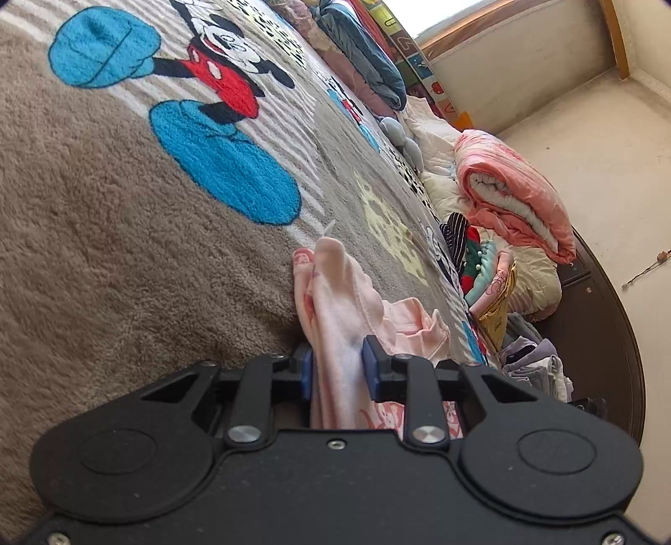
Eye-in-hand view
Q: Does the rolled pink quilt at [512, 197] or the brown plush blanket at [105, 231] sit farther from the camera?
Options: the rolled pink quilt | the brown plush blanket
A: the rolled pink quilt
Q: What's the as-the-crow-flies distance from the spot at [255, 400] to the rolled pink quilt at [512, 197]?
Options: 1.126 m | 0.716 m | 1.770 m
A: 1.126 m
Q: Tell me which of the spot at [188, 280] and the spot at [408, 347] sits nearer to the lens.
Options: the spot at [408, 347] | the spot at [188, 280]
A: the spot at [188, 280]
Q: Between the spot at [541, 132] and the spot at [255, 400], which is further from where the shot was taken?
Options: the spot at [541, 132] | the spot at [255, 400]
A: the spot at [541, 132]
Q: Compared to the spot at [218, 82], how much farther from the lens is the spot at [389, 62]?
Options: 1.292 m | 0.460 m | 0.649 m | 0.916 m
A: 0.916 m
